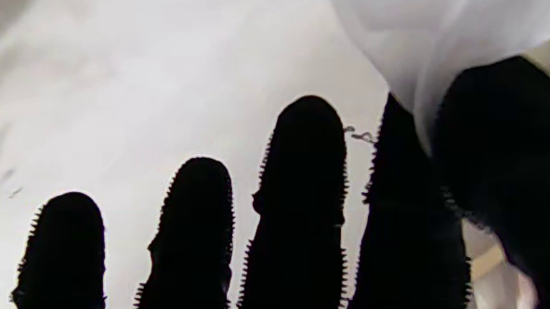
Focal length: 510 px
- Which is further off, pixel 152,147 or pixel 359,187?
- Pixel 359,187
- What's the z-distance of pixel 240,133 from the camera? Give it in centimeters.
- 67.4cm
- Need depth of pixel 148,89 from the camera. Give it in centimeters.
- 61.6cm
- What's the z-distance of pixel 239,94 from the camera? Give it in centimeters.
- 67.0cm
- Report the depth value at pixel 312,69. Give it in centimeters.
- 71.3cm
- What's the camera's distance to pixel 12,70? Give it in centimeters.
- 54.1cm
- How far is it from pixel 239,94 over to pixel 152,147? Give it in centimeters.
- 13.3cm
